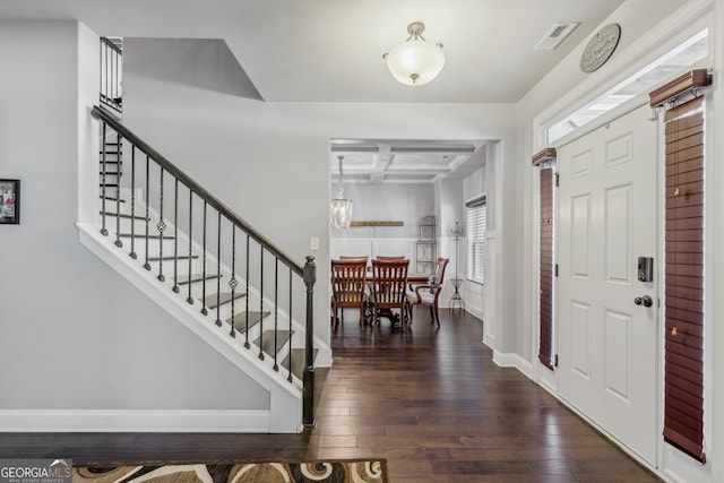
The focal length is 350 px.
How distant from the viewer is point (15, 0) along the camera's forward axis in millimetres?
2105

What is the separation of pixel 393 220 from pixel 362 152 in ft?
7.94

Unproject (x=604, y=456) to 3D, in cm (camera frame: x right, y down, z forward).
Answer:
(140, 124, 201)

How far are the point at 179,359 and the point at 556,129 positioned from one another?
340 cm

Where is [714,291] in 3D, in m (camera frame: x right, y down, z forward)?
(1.56, 0.22, 1.54)

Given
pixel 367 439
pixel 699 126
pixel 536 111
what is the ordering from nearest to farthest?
pixel 699 126 → pixel 367 439 → pixel 536 111

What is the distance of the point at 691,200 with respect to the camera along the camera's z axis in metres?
1.64

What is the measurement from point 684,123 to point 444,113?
211cm

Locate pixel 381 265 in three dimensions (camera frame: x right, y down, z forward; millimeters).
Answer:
(267, 321, 4688)

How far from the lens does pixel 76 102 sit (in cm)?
230

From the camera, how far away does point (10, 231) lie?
2285 millimetres

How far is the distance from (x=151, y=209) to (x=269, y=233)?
1.22m

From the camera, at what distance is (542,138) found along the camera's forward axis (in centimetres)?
309

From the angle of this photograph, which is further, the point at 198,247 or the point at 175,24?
the point at 198,247

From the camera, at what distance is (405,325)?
16.6 ft

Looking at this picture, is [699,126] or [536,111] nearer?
[699,126]

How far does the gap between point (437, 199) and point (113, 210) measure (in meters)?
5.67

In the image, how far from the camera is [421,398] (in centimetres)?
275

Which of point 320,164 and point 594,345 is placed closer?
point 594,345

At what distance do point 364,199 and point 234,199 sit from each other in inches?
165

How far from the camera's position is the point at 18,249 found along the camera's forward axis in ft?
7.50

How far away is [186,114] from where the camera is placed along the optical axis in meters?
3.45

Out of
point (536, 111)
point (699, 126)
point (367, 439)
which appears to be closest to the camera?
point (699, 126)
